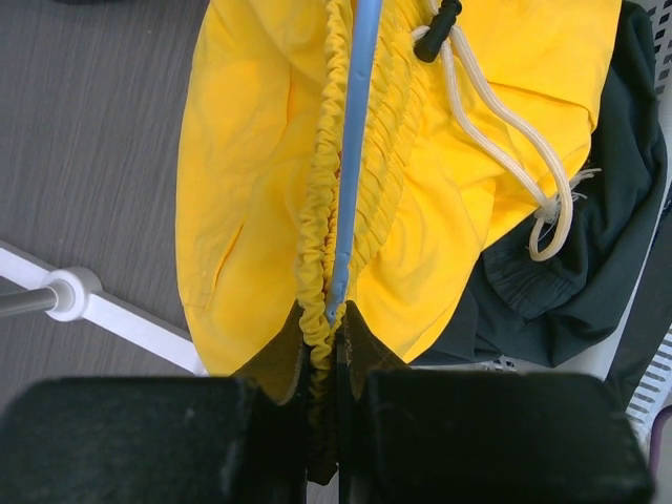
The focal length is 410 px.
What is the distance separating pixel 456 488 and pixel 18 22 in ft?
2.019

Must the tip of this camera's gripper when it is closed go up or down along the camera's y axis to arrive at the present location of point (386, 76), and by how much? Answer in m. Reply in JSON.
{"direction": "up", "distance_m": 0.081}

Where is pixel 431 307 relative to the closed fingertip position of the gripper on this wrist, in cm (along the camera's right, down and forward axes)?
(4.6, 0.6, 3.8)

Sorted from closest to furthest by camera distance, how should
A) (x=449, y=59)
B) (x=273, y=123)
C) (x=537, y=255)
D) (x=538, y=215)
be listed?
(x=449, y=59) < (x=273, y=123) < (x=538, y=215) < (x=537, y=255)

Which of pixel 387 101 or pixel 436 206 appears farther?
pixel 436 206

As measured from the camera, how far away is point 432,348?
280 mm

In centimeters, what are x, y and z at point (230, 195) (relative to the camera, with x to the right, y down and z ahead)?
(-5.6, -3.1, 21.5)

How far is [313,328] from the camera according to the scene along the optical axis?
0.105 m

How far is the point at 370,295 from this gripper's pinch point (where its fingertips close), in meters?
0.031

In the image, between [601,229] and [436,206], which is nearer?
[436,206]

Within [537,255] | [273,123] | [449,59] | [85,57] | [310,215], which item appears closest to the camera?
[310,215]

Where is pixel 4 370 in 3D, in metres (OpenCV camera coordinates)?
(-0.400, 0.139, 0.490)

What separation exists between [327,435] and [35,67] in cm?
54.5

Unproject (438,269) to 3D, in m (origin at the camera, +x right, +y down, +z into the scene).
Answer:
(0.046, 0.007, 0.186)

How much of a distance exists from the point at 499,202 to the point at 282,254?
4.96 inches

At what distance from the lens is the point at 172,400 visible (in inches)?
1.28

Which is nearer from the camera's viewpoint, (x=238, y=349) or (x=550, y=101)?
(x=238, y=349)

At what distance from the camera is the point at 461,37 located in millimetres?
164

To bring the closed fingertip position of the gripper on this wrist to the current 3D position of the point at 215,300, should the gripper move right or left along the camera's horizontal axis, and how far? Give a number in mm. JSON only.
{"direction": "left", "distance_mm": 52}

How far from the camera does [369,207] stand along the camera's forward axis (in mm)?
146

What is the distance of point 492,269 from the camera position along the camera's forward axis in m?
0.295

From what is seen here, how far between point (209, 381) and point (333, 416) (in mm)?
69

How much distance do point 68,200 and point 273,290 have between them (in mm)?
398

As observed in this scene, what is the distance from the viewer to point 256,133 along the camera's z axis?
0.707ft

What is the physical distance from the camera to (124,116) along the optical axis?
17.24 inches

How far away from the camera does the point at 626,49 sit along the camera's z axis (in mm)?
285

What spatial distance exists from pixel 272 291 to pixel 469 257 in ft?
0.304
